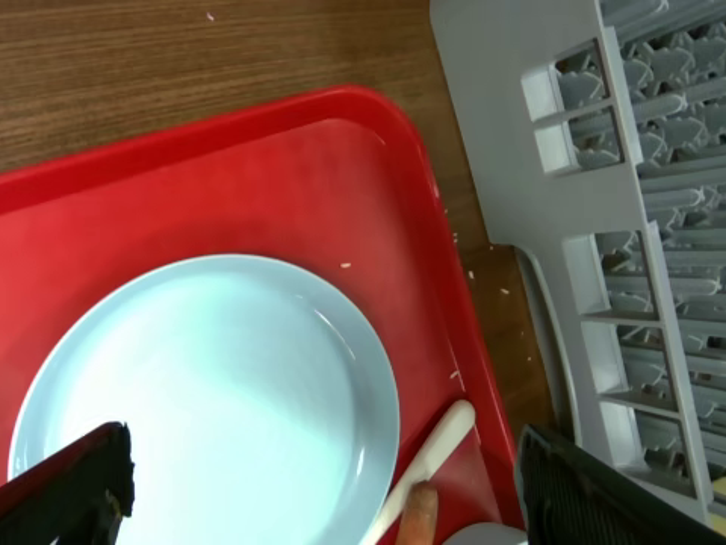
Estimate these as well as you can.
(1) How much farther from the camera is the spot at pixel x=666, y=143 than the spot at pixel x=436, y=509? (Unit: m) Leave out the unit.
Solution: 0.103
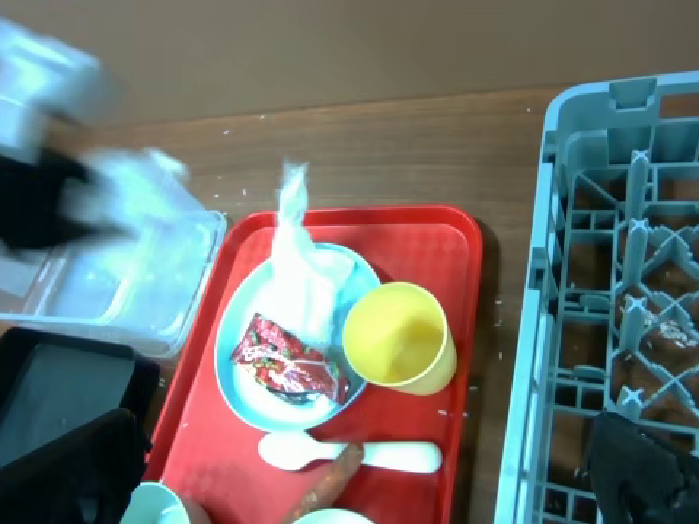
(2) How much farther from the camera is the spot at pixel x=80, y=352 than the spot at pixel x=19, y=237? (Unit: m) Leave out the unit.
Solution: 0.318
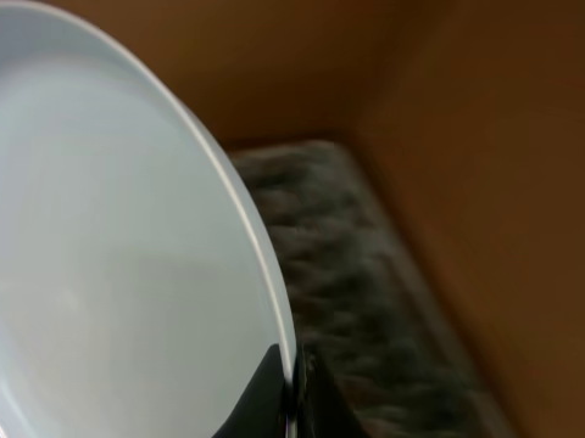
(3) How much farther from the camera is the spot at pixel x=560, y=403 than the spot at pixel x=118, y=169? (Unit: m) Leave out the unit.
Solution: 0.324
